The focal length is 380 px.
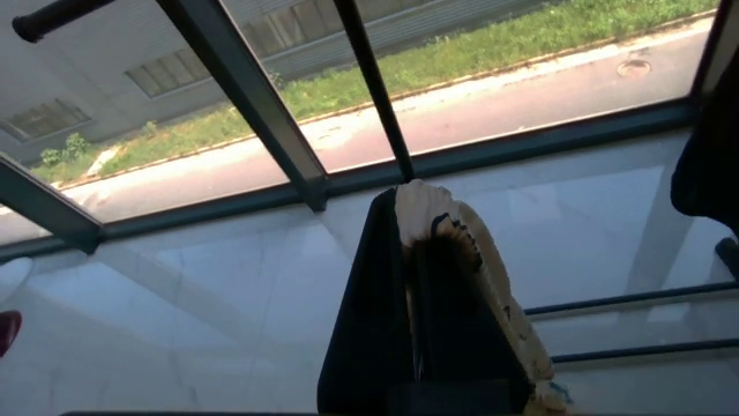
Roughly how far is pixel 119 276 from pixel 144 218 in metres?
0.238

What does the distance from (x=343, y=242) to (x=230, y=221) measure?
488 millimetres

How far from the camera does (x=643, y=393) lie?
76.5 cm

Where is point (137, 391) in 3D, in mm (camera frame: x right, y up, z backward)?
(-683, -552, -1128)

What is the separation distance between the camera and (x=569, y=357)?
83.6 cm

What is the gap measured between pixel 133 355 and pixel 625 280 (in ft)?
4.674

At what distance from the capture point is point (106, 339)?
128.4cm

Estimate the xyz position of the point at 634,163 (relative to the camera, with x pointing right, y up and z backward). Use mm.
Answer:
(733, 118, -1037)

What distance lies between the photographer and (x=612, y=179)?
40.65 inches

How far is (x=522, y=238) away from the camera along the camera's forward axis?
1.027m

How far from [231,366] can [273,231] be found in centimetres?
44.7

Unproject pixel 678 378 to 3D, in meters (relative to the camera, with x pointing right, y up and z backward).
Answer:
(0.625, -0.345, -0.761)

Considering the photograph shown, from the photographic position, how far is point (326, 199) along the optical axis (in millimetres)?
1316

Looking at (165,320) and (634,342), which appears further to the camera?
(165,320)

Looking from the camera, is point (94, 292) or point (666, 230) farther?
point (94, 292)

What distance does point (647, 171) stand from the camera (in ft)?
3.316

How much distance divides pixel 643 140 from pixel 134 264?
5.795 ft

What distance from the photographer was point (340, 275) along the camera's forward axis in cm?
114.3

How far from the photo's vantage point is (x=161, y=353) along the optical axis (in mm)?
1181

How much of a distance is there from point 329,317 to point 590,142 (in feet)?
2.958

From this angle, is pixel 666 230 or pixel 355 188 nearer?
pixel 666 230
